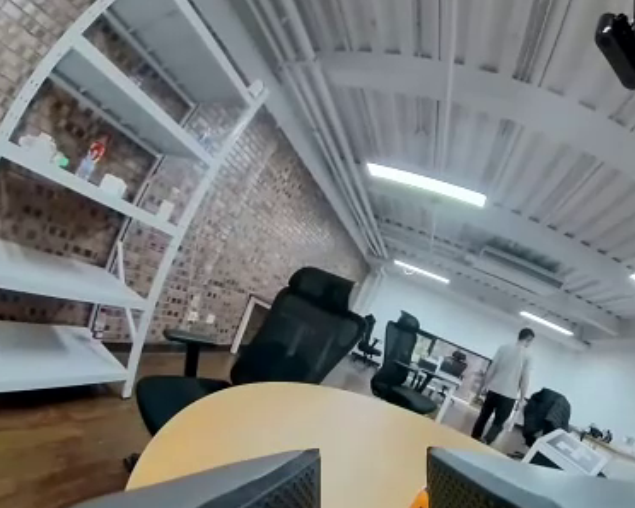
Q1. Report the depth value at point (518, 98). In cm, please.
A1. 138.1

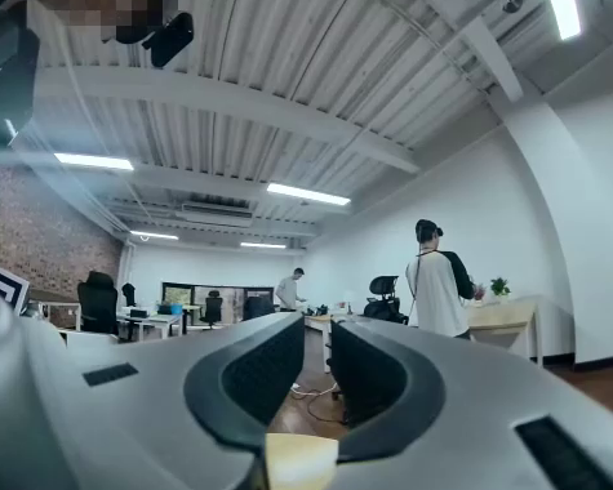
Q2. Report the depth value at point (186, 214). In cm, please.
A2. 351.8

